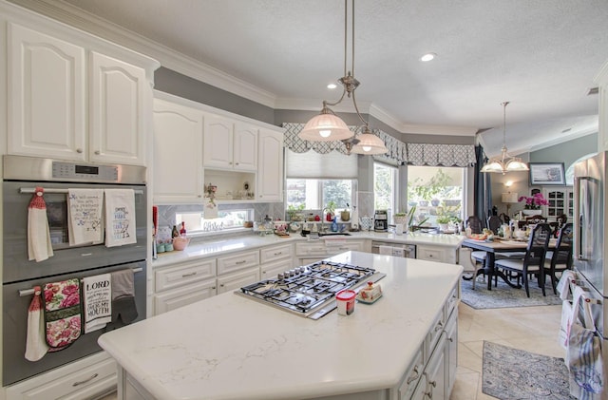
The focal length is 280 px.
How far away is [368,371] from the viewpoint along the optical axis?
90 centimetres

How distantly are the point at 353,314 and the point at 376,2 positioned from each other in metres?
2.08

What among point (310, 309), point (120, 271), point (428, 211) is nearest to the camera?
point (310, 309)

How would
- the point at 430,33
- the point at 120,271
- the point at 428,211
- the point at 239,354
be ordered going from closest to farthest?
the point at 239,354, the point at 120,271, the point at 430,33, the point at 428,211

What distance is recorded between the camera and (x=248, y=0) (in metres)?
2.03

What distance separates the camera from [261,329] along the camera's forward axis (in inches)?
46.5

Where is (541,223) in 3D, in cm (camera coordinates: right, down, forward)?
(335, 34, 402)

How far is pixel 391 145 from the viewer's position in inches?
194

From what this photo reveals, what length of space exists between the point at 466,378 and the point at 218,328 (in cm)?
222

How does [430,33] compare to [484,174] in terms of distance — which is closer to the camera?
[430,33]

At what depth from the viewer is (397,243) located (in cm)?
366

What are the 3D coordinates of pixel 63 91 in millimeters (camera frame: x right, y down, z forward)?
(-1442, -649, 1703)

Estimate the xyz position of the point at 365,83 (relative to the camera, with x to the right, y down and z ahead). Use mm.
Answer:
(754, -1438, 3500)

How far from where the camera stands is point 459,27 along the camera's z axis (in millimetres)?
2324

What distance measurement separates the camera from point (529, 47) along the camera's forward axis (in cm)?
266

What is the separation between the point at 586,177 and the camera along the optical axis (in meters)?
2.07

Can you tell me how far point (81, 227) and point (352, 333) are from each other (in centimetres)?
172

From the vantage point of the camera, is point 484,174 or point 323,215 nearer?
point 323,215

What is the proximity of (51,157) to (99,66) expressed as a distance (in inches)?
26.1

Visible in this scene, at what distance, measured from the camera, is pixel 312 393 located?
0.83 metres

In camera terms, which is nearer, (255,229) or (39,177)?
(39,177)

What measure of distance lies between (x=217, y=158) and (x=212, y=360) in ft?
7.86

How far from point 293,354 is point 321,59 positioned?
277cm
